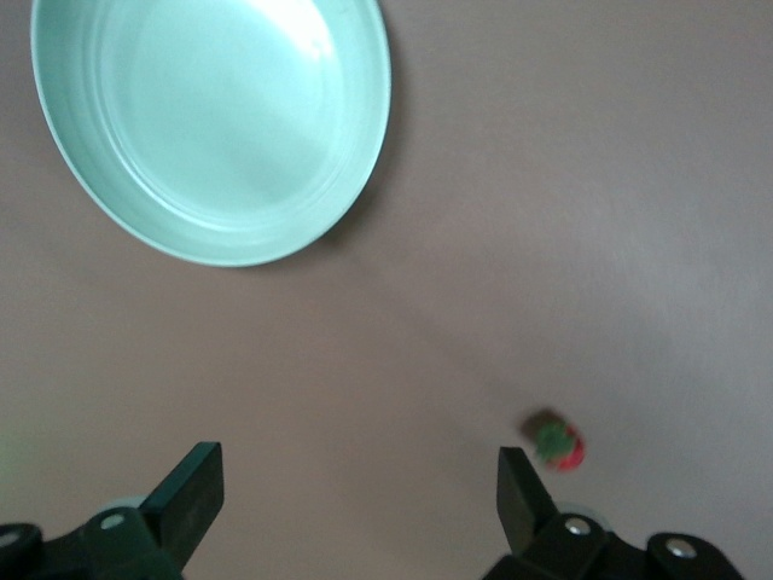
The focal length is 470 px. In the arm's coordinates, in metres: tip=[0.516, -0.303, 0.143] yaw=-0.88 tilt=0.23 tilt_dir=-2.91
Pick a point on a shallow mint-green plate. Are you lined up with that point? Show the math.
Shallow mint-green plate: pixel (221, 123)
Where the gripper would land: (397, 322)
Gap right in the picture: about -0.101 m
Gap up in the picture: about 0.126 m
Picture right, in the arm's axes = (cos(yaw), sin(yaw)) = (cos(-0.88), sin(-0.88)) = (0.637, -0.771)
Picture up, in the arm's axes = (-sin(yaw), cos(yaw)) = (0.771, 0.637)
Move = gap right * picture right + gap up * picture up = -0.101 * (0.637, -0.771) + 0.126 * (0.771, 0.637) = (0.033, 0.158) m
Goal = tip + move = (0.516, -0.303) + (0.033, 0.158) = (0.549, -0.145) m
Length of the move = sqrt(0.033^2 + 0.158^2) = 0.161 m
Lined up (within 0.02 m)? 0.161 >= 0.02, so no
